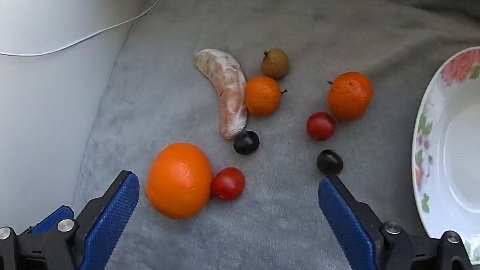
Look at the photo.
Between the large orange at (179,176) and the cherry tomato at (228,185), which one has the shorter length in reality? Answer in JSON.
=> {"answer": "cherry tomato"}
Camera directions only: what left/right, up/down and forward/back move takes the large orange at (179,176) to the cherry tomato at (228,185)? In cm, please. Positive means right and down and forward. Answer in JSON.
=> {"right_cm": 4.6, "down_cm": 0.9, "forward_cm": 0.5}
